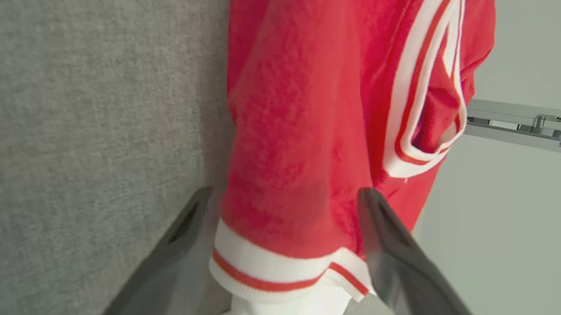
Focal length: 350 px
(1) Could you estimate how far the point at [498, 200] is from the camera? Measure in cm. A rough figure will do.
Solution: 59
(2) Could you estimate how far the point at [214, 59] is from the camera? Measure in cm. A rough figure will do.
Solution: 9
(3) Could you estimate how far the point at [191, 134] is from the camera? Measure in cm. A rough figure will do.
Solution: 9
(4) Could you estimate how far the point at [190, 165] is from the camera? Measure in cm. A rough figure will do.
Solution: 9
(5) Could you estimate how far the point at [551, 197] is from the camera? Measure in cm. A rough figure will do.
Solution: 53
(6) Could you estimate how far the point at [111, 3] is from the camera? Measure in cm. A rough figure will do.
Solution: 7
